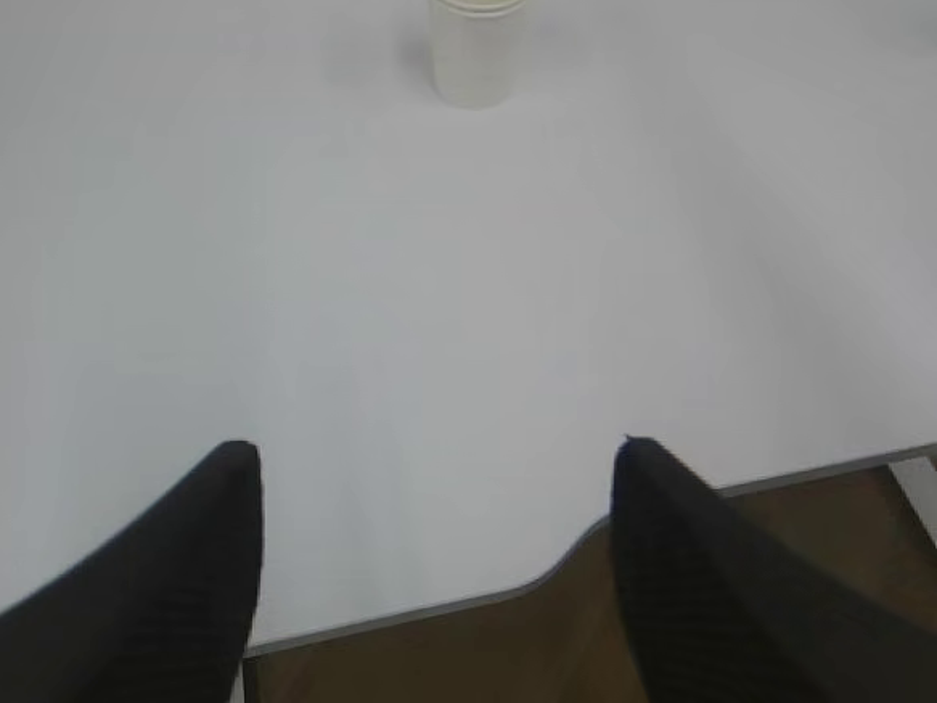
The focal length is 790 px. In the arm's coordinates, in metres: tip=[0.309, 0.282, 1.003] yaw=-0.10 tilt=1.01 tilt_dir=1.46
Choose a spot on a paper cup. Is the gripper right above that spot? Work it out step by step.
Paper cup: pixel (478, 21)
Where the gripper would land: below the picture
Error right in the picture: about 0.031 m
Error up in the picture: about 0.367 m
Picture right, in the arm's axes = (cos(yaw), sin(yaw)) = (cos(-0.10), sin(-0.10)) = (0.995, -0.100)
Picture up, in the arm's axes = (-sin(yaw), cos(yaw)) = (0.100, 0.995)
Move = error right * picture right + error up * picture up = 0.031 * (0.995, -0.100) + 0.367 * (0.100, 0.995) = (0.068, 0.362) m
Target = tip + move = (0.309, 0.282) + (0.068, 0.362) = (0.377, 0.644) m
Length of the move = sqrt(0.068^2 + 0.362^2) = 0.368 m
Lined up (within 0.02 m)? 0.368 >= 0.02, so no
